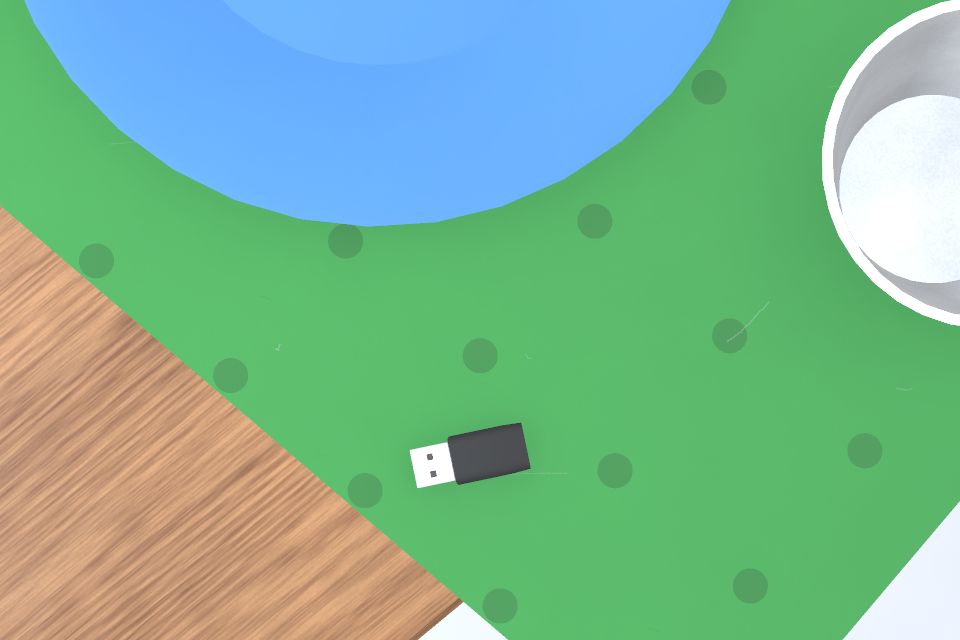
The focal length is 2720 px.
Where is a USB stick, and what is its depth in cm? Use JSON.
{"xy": [472, 456], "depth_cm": 82.8}
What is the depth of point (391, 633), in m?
0.833
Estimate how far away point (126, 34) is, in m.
0.827
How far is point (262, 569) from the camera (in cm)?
83.4
